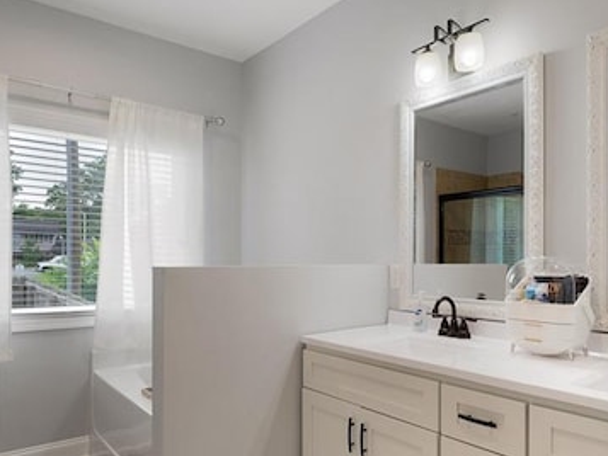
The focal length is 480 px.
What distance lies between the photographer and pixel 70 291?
3107 mm

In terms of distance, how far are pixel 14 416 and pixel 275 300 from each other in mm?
1893

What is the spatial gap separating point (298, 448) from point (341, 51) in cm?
209

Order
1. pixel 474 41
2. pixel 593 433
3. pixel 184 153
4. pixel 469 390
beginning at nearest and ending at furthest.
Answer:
pixel 593 433, pixel 469 390, pixel 474 41, pixel 184 153

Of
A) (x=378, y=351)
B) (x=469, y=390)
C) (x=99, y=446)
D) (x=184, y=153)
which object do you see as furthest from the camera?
(x=184, y=153)

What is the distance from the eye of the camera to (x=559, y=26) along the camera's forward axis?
175cm

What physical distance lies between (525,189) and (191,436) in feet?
5.09

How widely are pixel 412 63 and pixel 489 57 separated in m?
0.44

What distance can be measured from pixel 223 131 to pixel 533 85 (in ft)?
7.66

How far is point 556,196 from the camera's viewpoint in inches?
67.4

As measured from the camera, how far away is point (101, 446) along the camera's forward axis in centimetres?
275

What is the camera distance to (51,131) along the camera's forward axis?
3.09m

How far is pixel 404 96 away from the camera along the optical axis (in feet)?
7.78

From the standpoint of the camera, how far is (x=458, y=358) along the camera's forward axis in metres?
1.50

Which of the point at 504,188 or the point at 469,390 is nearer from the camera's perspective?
the point at 469,390

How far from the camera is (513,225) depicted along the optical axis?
185cm

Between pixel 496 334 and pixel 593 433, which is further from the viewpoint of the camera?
pixel 496 334

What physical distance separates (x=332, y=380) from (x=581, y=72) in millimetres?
1449

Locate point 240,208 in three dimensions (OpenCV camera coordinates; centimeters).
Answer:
(-44, -13, 367)

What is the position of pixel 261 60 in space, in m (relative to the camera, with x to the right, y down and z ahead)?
(-0.26, -1.14, 3.53)

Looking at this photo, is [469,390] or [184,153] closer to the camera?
[469,390]

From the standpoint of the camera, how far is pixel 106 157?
3144 millimetres

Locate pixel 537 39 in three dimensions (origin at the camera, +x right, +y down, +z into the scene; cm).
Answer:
(90, -72, 182)
